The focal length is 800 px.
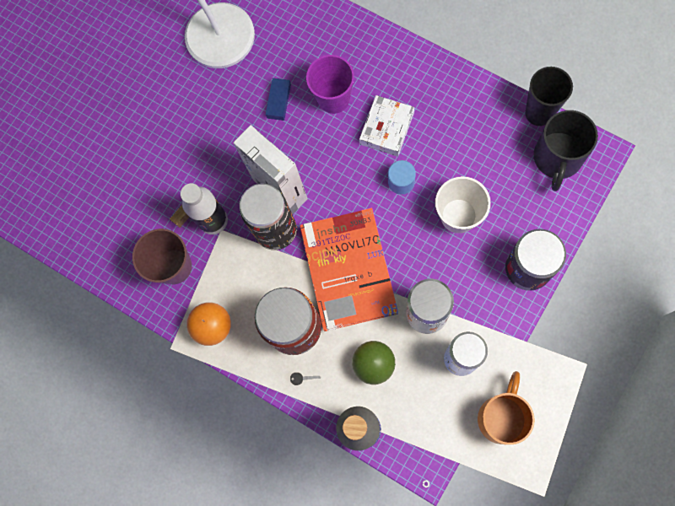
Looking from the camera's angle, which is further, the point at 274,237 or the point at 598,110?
the point at 598,110

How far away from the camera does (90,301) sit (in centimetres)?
214.8

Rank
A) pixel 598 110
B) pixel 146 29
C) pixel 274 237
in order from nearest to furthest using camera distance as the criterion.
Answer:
pixel 274 237, pixel 146 29, pixel 598 110

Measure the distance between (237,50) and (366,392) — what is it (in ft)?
2.031

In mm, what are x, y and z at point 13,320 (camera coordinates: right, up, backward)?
(-875, -181, -2151)

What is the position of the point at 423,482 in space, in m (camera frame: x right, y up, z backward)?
(0.129, -0.346, -1.201)

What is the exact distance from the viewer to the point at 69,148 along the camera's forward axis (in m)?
1.368

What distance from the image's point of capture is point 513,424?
1210 mm

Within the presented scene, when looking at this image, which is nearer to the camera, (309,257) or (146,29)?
(309,257)

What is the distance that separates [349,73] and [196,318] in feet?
1.513

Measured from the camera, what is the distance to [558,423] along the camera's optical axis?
47.64 inches

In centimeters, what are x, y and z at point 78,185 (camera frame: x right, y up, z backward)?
(-43.8, 11.5, -135.2)

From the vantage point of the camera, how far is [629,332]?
203.4cm

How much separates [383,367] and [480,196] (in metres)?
0.307

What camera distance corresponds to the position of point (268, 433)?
203.8 cm

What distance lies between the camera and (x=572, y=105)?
2181 millimetres

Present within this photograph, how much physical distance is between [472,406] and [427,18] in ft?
4.527

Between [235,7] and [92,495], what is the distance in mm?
1308

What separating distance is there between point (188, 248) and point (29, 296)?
3.413 ft

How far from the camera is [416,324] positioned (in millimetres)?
1189

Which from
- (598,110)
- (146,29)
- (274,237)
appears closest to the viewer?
(274,237)

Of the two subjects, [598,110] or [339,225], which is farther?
[598,110]

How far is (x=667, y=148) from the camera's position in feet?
7.010
